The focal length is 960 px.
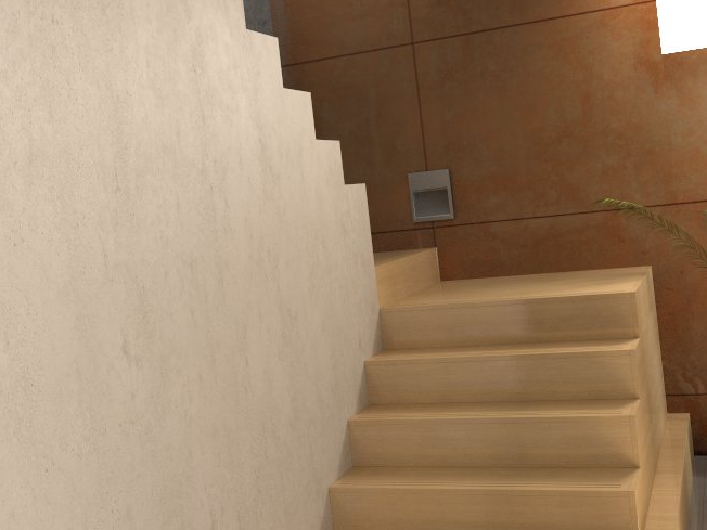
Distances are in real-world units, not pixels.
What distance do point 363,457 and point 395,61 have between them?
2261mm

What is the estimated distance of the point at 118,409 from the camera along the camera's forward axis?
234 centimetres

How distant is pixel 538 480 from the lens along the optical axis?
3326 millimetres

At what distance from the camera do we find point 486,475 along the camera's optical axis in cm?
345

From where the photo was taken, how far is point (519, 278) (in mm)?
4809

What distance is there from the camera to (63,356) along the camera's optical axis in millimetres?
2152

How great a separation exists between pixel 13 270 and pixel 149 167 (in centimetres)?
61

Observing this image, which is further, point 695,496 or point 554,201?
point 554,201

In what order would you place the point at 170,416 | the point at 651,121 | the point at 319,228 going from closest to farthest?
the point at 170,416
the point at 319,228
the point at 651,121

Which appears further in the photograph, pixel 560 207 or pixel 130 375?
pixel 560 207

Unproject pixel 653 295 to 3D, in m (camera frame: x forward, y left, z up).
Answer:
(4.65, -1.42, -0.14)

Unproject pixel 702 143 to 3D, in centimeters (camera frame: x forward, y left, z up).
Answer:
(458, -164, 57)

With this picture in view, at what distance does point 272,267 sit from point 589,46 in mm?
2331

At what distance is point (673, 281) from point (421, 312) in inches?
54.6

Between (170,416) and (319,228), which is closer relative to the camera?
(170,416)

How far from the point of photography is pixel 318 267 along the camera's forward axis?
11.7 ft

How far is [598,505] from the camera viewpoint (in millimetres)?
3165

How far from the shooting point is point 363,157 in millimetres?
5166

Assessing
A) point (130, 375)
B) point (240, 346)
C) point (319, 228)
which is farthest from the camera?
point (319, 228)

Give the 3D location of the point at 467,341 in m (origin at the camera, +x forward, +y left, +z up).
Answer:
(4.03, -0.47, -0.32)

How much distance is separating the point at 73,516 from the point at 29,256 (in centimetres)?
59

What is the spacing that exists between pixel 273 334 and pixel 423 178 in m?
2.09

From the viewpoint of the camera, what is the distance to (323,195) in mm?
3671
